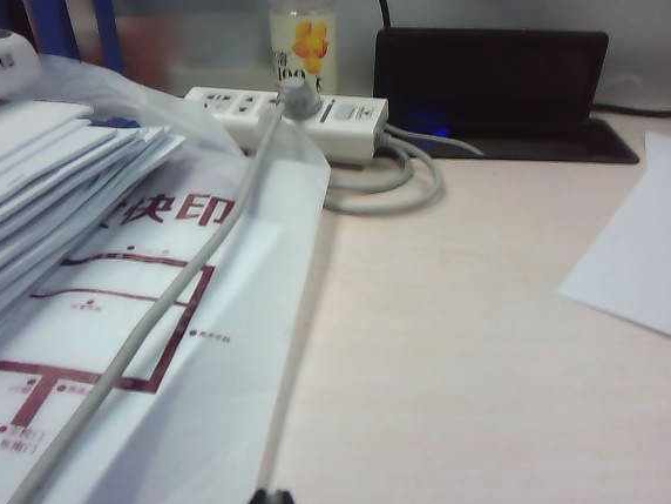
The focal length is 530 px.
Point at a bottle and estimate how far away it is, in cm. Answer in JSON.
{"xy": [303, 24], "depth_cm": 48.7}
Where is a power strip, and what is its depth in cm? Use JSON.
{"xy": [346, 123], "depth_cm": 45.5}
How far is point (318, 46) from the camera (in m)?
0.499
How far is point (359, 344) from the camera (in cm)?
30.3
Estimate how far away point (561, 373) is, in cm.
28.5
